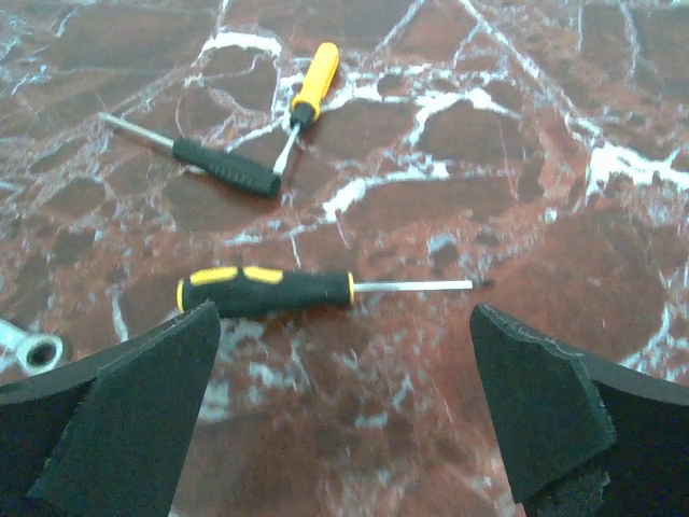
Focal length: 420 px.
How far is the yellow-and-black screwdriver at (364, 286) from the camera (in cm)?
21.1
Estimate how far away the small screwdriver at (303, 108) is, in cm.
27.5
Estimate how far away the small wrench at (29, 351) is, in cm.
18.8
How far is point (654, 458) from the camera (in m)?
0.06
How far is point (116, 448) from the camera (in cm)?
8.6
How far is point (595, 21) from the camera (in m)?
0.35
